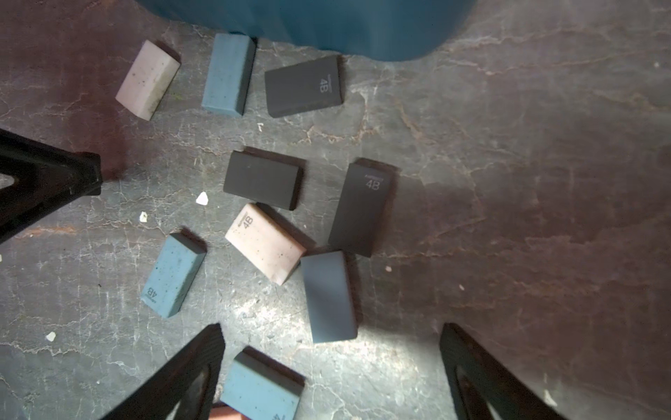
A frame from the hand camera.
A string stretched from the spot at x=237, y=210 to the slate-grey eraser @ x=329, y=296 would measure 0.078 meters.
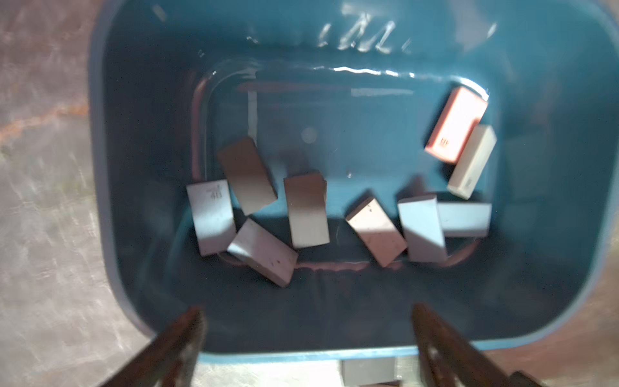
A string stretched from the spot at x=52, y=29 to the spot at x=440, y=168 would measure 0.272 meters.
